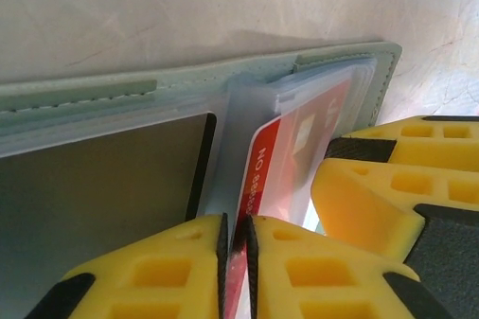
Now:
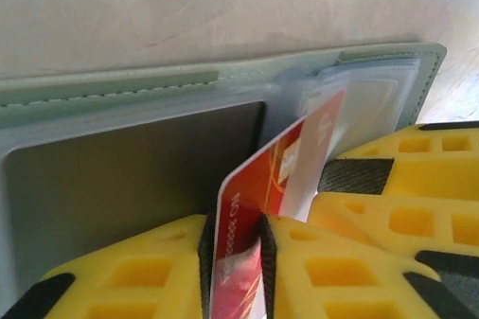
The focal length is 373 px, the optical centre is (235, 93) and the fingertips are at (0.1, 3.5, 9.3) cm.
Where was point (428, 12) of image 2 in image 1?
[386, 14]
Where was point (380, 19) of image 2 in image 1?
[334, 22]
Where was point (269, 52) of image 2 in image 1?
[214, 59]
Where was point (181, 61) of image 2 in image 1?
[112, 69]
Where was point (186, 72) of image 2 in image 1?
[118, 82]
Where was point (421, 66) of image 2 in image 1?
[378, 66]
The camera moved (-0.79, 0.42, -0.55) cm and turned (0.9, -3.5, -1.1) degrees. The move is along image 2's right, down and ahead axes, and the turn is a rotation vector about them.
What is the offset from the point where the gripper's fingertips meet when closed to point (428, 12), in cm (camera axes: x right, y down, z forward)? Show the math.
Match in image 1: (386, 14)
Lens distortion: small, but the point shifts too little to triangulate reliably
Estimated depth: about 12.9 cm
Right of the camera = (x - centre x) * depth / focal length = (428 - 235) * 12.9 / 373 = 6.7 cm
Down from the camera = (y - centre y) * depth / focal length = (12 - 93) * 12.9 / 373 = -2.8 cm
From the fingertips = (right, down, depth) - fingertips = (6.7, -2.8, 12.9) - (0.1, 3.5, 9.3) = (6.6, -6.3, 3.6) cm
Between the fingers? no
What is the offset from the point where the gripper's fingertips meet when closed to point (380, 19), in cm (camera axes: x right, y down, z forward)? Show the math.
Match in image 1: (334, 22)
Lens distortion: small
With the camera's turn undone = (334, 22) rotated by (-0.9, 3.5, 1.1) degrees = (360, 29)
Parallax in x = 360 - 380 = -20 px
Pixels from centre = 360 - 235 = 125 px
Depth = (focal length * move right - pixels from centre * move ahead) / parallax = (373 * (-0.79) - 125 * (-0.55)) / (-20) = (-294.67 - (-68.75)) / (-20) = -225.92 / (-20) = 11.3 cm
Right of the camera = (x - centre x) * depth / focal length = (380 - 235) * 11.3 / 373 = 4.4 cm
Down from the camera = (y - centre y) * depth / focal length = (19 - 93) * 11.3 / 373 = -2.2 cm
From the fingertips = (right, down, depth) - fingertips = (4.4, -2.2, 11.3) - (0.1, 3.5, 9.3) = (4.3, -5.7, 2.0) cm
Between the fingers? no
